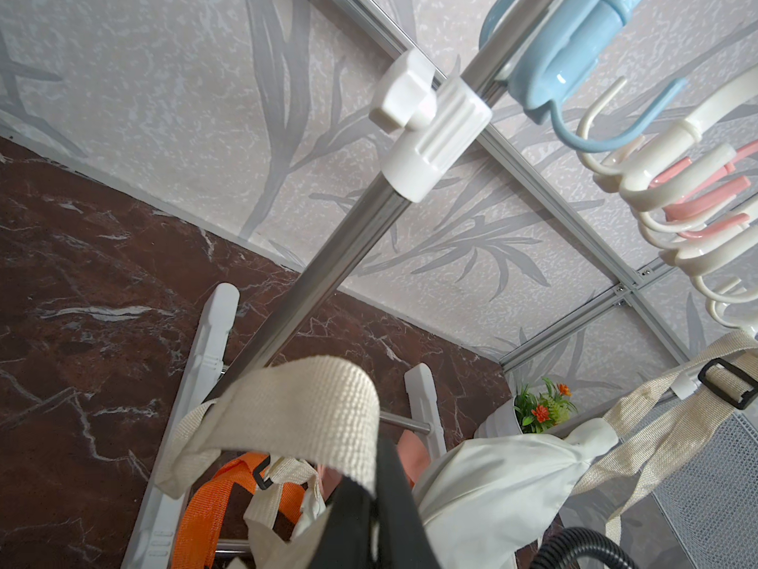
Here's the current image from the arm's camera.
Answer: to be horizontally centred in the photo, the strap at (665, 445) moves left.
To line the black buckle at (735, 371) up with the gripper, the robot's other arm would have to move it in this image to the left.
